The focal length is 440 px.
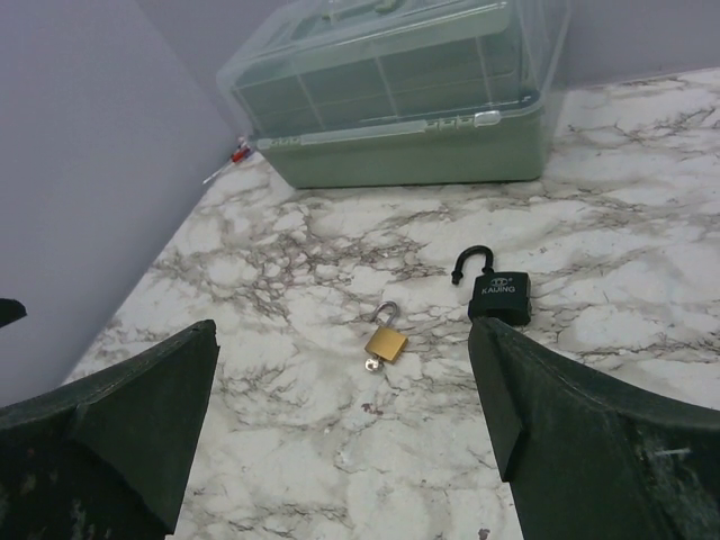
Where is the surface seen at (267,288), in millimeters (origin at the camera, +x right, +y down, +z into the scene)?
(-133, 21, 609)

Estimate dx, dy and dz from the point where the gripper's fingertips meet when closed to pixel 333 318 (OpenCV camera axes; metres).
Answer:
(-0.030, 0.035, 0.376)

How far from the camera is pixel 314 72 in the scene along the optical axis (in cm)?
51.2

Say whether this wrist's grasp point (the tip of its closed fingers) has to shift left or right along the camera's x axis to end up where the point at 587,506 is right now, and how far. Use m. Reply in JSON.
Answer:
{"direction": "right", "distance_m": 0.045}

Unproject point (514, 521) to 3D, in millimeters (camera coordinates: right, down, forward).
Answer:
(113, 186, 327)

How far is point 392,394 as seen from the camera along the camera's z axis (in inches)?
17.03

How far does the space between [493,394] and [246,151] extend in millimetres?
844

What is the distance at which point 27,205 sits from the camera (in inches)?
26.22

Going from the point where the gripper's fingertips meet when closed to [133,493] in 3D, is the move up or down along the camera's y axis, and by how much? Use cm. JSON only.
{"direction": "down", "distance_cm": 2.9}

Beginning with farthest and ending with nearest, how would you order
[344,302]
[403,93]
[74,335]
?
[74,335]
[344,302]
[403,93]

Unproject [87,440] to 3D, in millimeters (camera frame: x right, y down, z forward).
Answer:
(-51, 31, 80)

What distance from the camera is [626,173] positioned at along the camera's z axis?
1.576 feet

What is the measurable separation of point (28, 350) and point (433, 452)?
2.153 ft

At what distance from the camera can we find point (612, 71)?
57.7cm

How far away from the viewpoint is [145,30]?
80.0 cm

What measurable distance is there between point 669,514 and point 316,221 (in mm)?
618

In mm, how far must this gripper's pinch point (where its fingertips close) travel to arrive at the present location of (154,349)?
59

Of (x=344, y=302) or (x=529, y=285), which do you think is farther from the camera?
(x=344, y=302)

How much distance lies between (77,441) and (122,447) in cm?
1.5

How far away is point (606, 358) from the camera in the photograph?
371 mm

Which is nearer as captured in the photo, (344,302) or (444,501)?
(444,501)

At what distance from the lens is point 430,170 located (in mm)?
569

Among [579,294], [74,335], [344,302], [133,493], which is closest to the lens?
[133,493]

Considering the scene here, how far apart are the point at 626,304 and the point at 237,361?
42.8 centimetres

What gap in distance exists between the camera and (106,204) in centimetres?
76.3

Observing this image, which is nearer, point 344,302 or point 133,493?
point 133,493

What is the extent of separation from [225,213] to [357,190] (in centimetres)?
26.6
